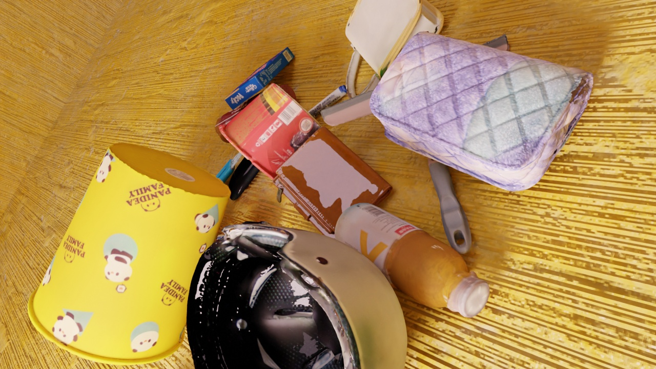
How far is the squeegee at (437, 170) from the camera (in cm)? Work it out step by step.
Edge pixels: (506, 35), (462, 254)
Real size ≈ 25.9 cm
Size in the image = √((506 − 462)² + (254 − 35)²) = 223 px
Focal length ≈ 470 px
Distance = focal length × real size / size in the image = 470 × 25.9 / 223 = 54.6 cm
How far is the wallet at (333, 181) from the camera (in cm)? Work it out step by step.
Edge pixels: (309, 137), (376, 204)
Real size ≈ 12.2 cm
Size in the image = √((376 − 309)² + (204 − 137)²) = 95 px
Distance = focal length × real size / size in the image = 470 × 12.2 / 95 = 60.4 cm
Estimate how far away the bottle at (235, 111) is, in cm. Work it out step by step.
Edge pixels: (217, 133), (290, 87)
Real size ≈ 16.1 cm
Size in the image = √((290 − 217)² + (133 − 87)²) = 86 px
Distance = focal length × real size / size in the image = 470 × 16.1 / 86 = 88.0 cm
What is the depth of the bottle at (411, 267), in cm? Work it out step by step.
Edge pixels: (341, 214), (483, 308)
Real size ≈ 18.1 cm
Size in the image = √((483 − 341)² + (308 − 214)²) = 170 px
Distance = focal length × real size / size in the image = 470 × 18.1 / 170 = 50.0 cm
